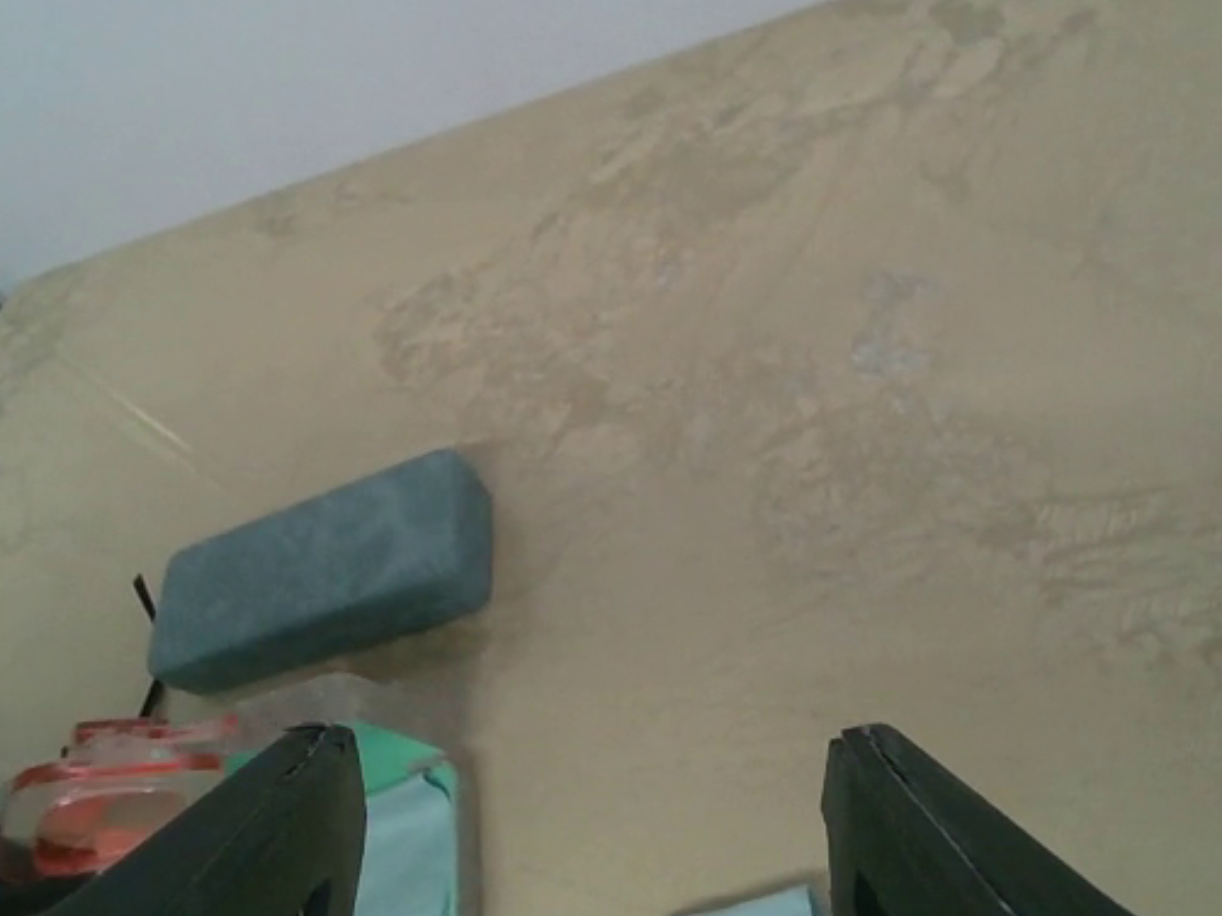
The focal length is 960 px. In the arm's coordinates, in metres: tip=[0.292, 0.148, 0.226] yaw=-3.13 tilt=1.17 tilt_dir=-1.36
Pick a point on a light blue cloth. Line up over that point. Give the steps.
Light blue cloth: at (411, 827)
Where the gripper would land: below the image
Gap right in the image ≈ -0.172 m
Gap up in the image ≈ 0.075 m
Image right, in the arm's axes = (cos(yaw), sin(yaw)) = (cos(-3.13), sin(-3.13)) = (-1.000, -0.012)
Image up, in the arm's axes = (-sin(yaw), cos(yaw)) = (0.012, -1.000)
Move = gap right * image right + gap up * image up = -0.172 * (-1.000, -0.012) + 0.075 * (0.012, -1.000) = (0.173, -0.073) m
Target = tip + move = (0.292, 0.148) + (0.173, -0.073) = (0.465, 0.075) m
Distance to move = sqrt(0.173^2 + (-0.073)^2) = 0.188 m
Lined up to begin with (within 0.02 m)? 0.188 >= 0.02, so no
